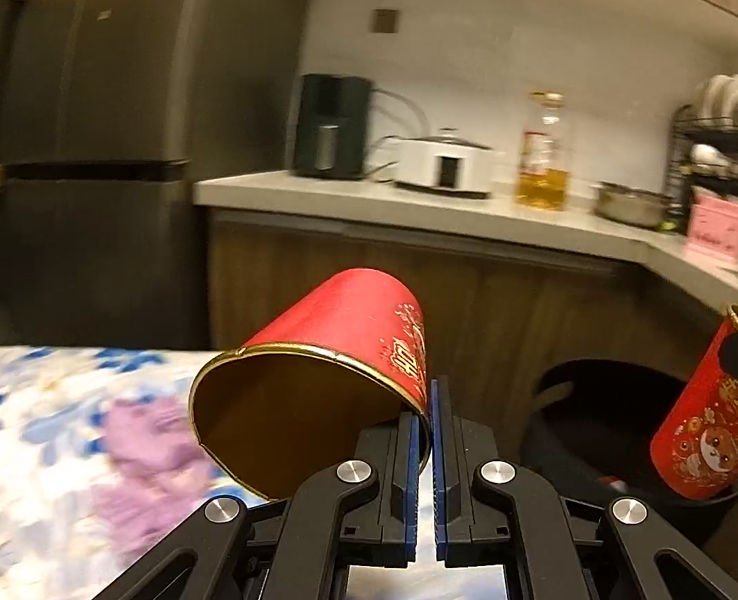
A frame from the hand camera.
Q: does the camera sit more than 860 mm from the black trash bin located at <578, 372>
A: No.
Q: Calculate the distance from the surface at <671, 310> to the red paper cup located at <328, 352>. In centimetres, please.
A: About 78.7 cm, straight-line.
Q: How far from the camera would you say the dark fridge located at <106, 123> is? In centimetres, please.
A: Roughly 73.9 cm from the viewpoint.
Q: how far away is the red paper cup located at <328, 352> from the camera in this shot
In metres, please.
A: 0.104 m.
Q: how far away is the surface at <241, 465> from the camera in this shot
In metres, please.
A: It's roughly 0.133 m from the lens.
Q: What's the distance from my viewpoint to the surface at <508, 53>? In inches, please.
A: It's roughly 45.6 in from the lens.
